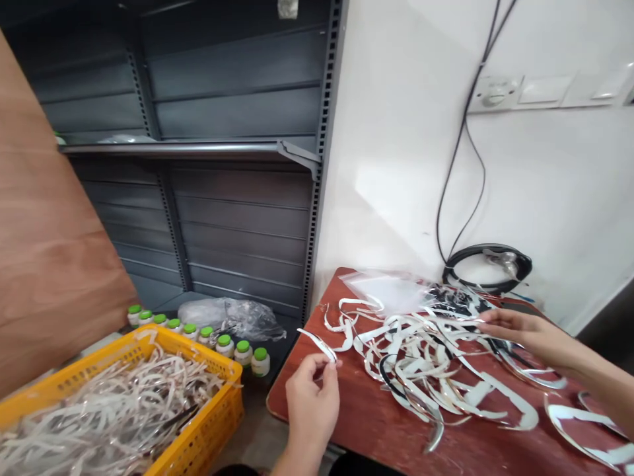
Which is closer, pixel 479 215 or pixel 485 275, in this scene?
pixel 479 215

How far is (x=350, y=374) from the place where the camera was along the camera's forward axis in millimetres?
384

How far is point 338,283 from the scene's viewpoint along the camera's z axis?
27.67 inches

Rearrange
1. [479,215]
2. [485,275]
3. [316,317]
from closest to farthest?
1. [316,317]
2. [479,215]
3. [485,275]

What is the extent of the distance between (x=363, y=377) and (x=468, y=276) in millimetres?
576

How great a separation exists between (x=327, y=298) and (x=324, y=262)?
0.276m

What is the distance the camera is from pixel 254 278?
975mm

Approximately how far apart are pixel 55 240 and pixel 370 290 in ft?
3.451

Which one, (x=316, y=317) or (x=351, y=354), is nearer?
(x=351, y=354)

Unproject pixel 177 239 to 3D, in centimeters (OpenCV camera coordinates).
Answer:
(-70.8, 0.8, 99.9)

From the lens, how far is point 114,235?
1.097 meters

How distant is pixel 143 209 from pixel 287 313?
3.164ft

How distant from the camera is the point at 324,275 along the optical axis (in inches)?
36.18

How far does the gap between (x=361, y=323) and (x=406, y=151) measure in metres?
0.629

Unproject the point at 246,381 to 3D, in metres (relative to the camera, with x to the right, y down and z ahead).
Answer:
(-0.272, 0.730, 0.777)

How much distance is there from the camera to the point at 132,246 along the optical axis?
43.56 inches

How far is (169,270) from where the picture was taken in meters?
1.128

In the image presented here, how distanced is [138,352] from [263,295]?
516 mm

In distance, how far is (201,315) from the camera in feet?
2.791

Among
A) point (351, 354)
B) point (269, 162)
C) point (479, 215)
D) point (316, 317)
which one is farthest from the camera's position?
point (479, 215)

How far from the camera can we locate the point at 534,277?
2.292 feet

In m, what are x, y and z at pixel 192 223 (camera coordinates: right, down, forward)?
(-0.597, -0.090, 0.949)
